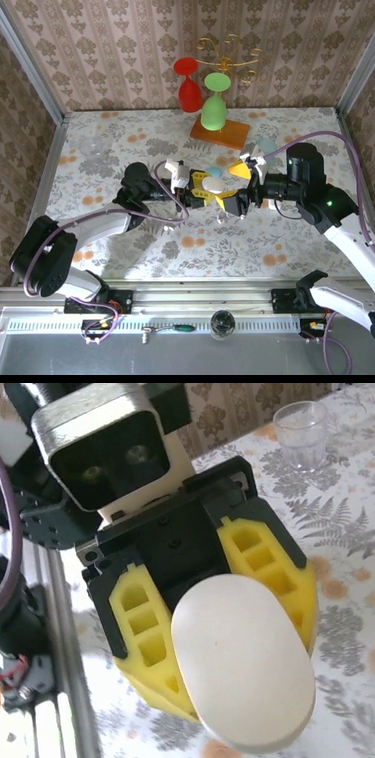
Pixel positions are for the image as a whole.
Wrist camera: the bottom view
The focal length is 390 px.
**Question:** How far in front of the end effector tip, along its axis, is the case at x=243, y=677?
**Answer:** 20 mm

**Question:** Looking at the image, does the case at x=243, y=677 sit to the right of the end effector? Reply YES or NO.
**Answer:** YES

